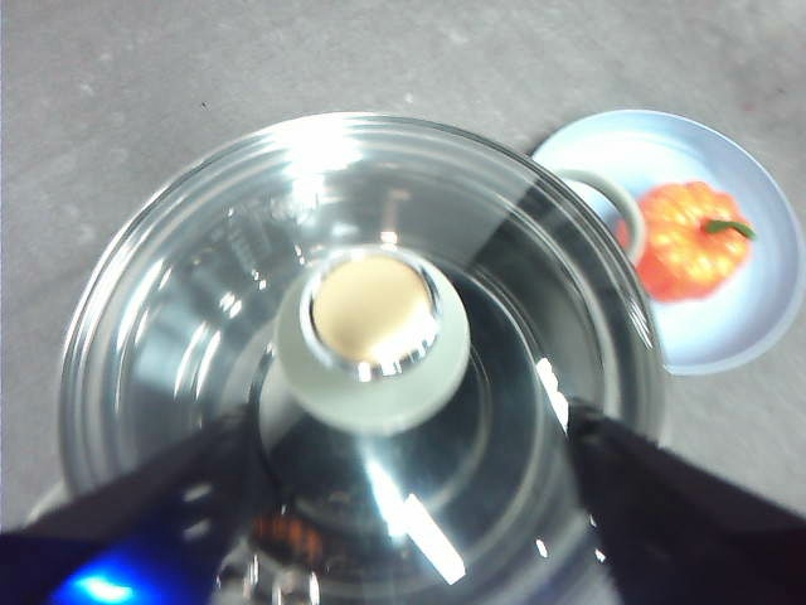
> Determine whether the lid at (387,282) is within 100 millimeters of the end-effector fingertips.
Yes.
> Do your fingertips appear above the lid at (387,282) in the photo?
No.
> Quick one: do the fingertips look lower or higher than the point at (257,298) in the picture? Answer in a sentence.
The fingertips are lower in the picture.
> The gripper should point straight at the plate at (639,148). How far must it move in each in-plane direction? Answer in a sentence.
Jog 172 millimeters to the right and 29 millimeters up.
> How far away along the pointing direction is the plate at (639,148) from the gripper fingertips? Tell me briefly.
Roughly 336 millimeters ahead of the tips.
